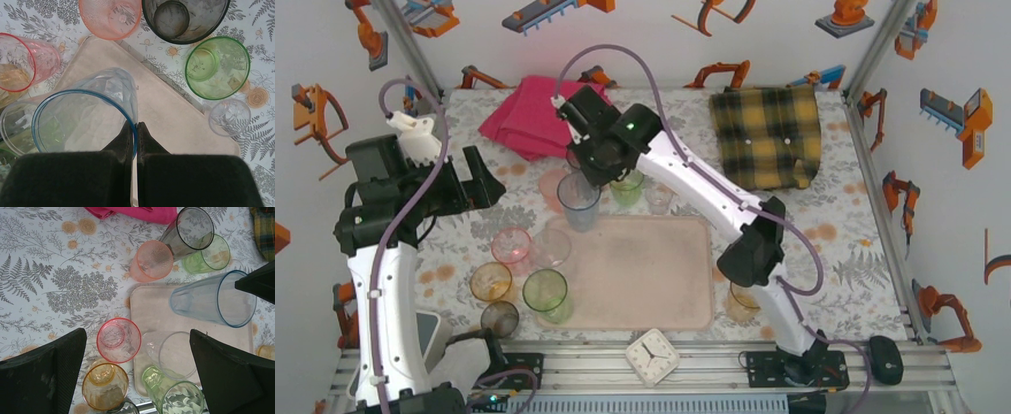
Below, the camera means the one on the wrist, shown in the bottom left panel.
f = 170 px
Prompt: Does the camera see the spot at (243, 301) from a shorter distance than the spot at (100, 237)?
Response: yep

Prompt: Along the viewing direction, how far away is the spot at (201, 396)?
Response: The camera depth at the spot at (201, 396) is 0.294 m.

Prompt: Estimate depth: the spot at (37, 357).
Response: The camera is separated from the spot at (37, 357) by 0.082 m.

Prompt: How long would a straight line from the spot at (201, 396) to the spot at (248, 254) be?
Response: In the real scene, the spot at (201, 396) and the spot at (248, 254) are separated by 0.478 m, point to point.

Prompt: Report the depth value at the spot at (143, 286).
Response: Along the camera's viewing axis, the spot at (143, 286) is 0.415 m out.

Prompt: How much extra distance from the camera does the spot at (248, 254) have compared with the spot at (67, 312)?
Response: The front-to-back separation from the spot at (67, 312) back to the spot at (248, 254) is 0.166 m.

